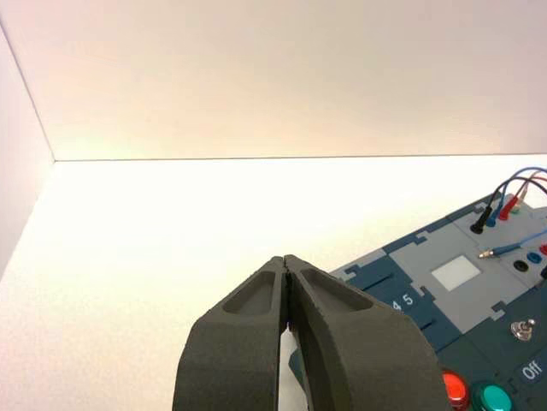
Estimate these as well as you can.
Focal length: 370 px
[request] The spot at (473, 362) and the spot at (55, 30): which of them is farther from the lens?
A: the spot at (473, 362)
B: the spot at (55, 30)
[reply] B
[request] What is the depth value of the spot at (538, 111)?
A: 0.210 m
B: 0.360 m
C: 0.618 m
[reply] C
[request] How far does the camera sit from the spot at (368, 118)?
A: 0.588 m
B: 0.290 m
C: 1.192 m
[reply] A
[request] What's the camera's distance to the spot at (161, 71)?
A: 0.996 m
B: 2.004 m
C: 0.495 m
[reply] C
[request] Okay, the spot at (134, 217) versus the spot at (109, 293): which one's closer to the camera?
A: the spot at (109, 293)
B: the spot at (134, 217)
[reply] A
